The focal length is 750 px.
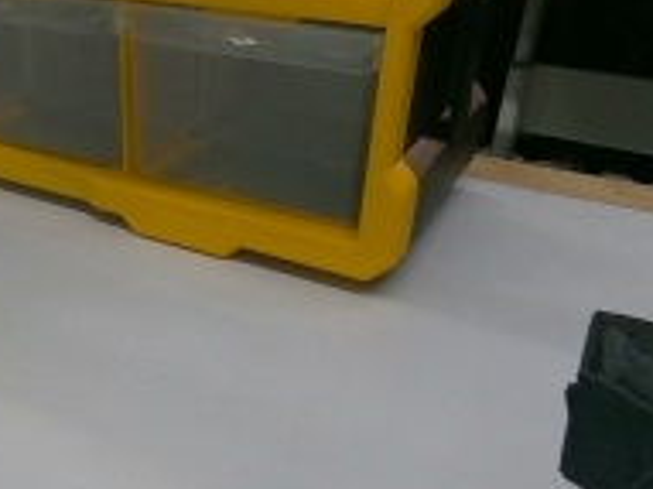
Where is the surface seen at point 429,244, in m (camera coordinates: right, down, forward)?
(0.046, 0.001, 0.370)

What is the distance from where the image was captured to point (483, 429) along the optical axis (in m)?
0.25

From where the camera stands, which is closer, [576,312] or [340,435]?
[340,435]

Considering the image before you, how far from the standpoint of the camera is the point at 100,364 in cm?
26.1

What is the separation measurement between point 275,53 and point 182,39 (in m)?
0.04

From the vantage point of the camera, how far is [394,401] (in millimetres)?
262

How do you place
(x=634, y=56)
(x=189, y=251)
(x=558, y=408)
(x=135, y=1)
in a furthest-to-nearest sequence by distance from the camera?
1. (x=634, y=56)
2. (x=189, y=251)
3. (x=135, y=1)
4. (x=558, y=408)

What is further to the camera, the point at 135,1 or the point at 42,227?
the point at 42,227

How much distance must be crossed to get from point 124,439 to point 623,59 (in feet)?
5.37

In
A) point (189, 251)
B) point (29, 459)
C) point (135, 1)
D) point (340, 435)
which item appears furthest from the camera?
point (189, 251)

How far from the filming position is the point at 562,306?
33.1 cm

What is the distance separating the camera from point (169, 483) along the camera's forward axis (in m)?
0.21

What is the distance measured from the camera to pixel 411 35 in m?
0.28

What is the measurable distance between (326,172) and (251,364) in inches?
3.50

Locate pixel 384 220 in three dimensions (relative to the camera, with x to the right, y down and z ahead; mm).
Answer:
(21, -9, 304)

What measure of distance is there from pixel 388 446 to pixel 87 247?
0.17m

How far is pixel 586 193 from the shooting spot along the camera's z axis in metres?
0.44

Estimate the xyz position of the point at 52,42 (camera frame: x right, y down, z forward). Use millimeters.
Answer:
(-129, -96, 341)

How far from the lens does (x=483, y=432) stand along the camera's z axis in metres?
0.25

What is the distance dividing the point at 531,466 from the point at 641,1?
157.9 cm

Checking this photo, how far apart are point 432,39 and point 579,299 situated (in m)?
0.12

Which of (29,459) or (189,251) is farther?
(189,251)

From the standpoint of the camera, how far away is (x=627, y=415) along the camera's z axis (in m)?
0.08
